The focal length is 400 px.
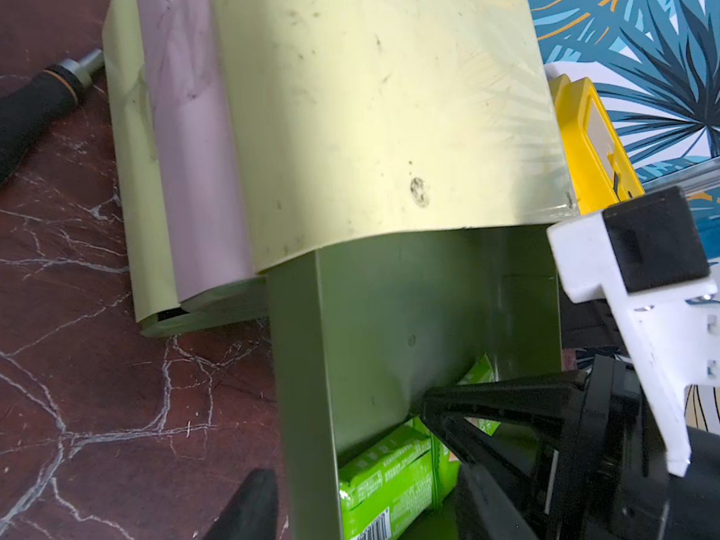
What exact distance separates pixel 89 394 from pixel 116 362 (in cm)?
2.1

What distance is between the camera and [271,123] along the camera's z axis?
0.129m

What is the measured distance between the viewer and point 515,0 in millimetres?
227

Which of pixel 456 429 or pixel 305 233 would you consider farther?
pixel 456 429

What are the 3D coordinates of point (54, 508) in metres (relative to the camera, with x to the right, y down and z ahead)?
(-0.167, 0.122, 0.228)

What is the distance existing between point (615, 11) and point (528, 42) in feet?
1.303

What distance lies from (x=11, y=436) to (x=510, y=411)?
0.261 meters

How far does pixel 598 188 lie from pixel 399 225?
44.0cm

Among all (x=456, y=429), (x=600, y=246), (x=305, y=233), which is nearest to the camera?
(x=305, y=233)

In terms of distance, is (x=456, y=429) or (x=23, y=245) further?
(x=23, y=245)

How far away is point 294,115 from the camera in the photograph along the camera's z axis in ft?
0.405

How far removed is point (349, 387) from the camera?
198 millimetres

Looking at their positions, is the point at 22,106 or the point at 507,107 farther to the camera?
the point at 22,106

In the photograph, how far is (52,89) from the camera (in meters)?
0.246

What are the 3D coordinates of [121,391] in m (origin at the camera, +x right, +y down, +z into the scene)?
(-0.150, 0.071, 0.260)

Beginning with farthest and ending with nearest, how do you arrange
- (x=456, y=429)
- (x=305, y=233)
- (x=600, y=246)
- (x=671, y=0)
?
(x=671, y=0) > (x=456, y=429) > (x=600, y=246) > (x=305, y=233)

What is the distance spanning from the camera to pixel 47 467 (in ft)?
0.755

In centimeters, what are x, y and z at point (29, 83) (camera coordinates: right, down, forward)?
(-20.0, -10.6, 24.4)

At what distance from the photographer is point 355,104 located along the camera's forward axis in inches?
4.82

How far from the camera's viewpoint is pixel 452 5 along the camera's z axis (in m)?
0.170

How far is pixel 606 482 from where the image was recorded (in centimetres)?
15.5

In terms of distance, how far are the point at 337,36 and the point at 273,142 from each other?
0.119ft

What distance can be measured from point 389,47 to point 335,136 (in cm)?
3.9
